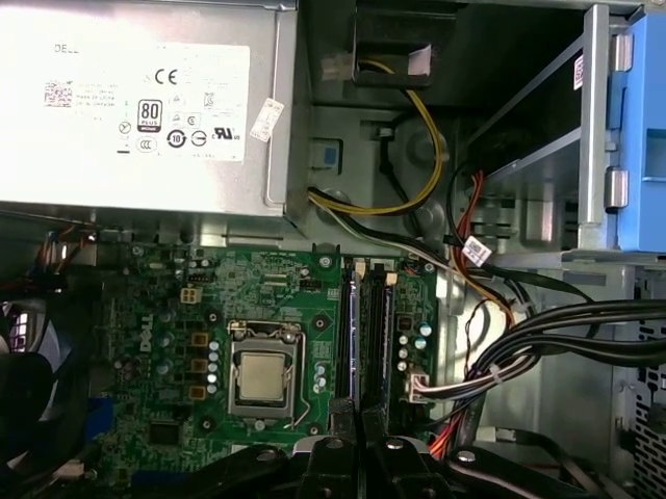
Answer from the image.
Where in the image can you see a power supply? [135, 104]
Which is at a greater distance from the camera, point [465, 452] or the motherboard @ [155, 312]? the motherboard @ [155, 312]
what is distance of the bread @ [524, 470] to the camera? not in view
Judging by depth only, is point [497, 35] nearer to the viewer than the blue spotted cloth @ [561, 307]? can't see any blue spotted cloth
Give the pixel coordinates of the processor socket. [257, 376]
